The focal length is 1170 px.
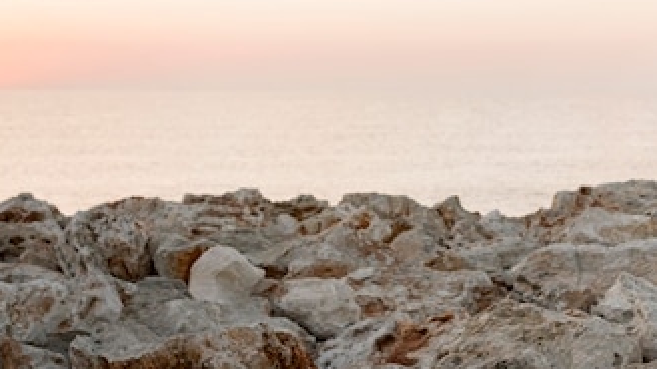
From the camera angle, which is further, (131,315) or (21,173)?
(21,173)

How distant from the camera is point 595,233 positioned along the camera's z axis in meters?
9.77

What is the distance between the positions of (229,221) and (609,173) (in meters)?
50.6

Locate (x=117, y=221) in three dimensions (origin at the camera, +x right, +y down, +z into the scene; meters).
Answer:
(-1.58, 0.27, 9.06)

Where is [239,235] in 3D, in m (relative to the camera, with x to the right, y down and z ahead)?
(-0.76, 0.44, 10.24)

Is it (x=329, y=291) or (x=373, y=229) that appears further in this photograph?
(x=373, y=229)

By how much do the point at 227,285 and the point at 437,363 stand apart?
301cm

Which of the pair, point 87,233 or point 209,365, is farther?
point 87,233

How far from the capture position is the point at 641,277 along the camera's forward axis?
24.5 ft

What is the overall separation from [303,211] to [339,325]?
4912 millimetres

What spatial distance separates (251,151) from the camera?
74.0 meters

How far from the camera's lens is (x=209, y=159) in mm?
68915

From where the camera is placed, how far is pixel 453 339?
5.95 meters

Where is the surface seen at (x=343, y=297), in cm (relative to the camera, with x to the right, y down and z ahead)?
(10, 74, 775)

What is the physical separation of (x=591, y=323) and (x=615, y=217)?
450 centimetres

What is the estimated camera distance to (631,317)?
20.8ft

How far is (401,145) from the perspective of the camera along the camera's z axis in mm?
78120

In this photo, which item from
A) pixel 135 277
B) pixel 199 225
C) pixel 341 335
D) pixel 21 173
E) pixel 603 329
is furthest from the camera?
pixel 21 173

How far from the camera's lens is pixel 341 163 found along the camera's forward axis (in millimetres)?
65836

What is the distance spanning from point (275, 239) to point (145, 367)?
167 inches

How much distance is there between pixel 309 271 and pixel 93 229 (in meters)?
1.66

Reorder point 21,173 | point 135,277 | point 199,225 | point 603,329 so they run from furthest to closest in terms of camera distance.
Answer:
1. point 21,173
2. point 199,225
3. point 135,277
4. point 603,329

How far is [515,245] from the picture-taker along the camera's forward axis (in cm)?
975
